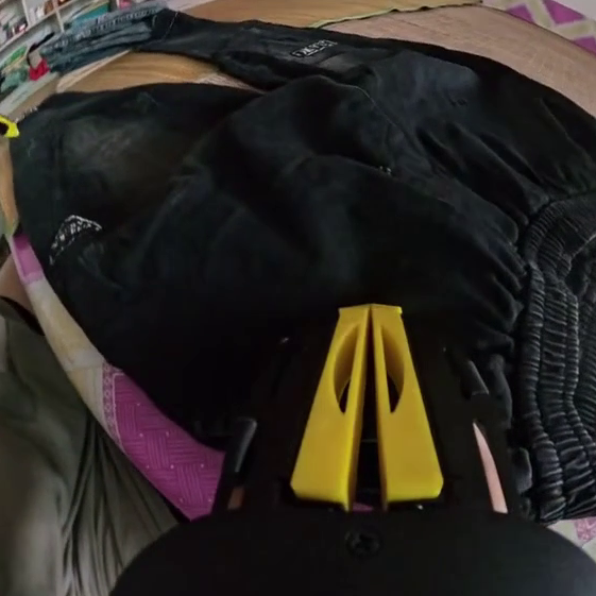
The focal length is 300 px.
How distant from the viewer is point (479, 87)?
1.190ft

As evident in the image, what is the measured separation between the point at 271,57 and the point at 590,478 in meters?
0.70

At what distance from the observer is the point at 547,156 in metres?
0.27

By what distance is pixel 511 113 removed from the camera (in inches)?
12.63

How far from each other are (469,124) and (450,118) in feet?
0.08

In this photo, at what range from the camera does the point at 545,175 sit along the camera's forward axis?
258 mm

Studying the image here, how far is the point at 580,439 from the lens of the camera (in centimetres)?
11.9

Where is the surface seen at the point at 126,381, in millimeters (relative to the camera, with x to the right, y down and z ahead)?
(-138, 62, 216)

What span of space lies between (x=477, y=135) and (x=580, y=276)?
21.3cm

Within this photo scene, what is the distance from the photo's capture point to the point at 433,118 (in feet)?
1.03

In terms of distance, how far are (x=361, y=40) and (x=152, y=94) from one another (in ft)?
1.42

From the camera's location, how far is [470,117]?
1.049ft

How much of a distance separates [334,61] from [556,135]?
388 millimetres

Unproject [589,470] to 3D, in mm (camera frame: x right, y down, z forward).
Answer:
(172, 109, 104)

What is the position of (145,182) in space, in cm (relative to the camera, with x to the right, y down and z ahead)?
(-17.4, -12.5, 30.5)

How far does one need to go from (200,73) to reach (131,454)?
1.929 feet

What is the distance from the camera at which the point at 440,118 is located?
315 millimetres

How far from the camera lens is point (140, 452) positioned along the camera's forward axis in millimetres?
193
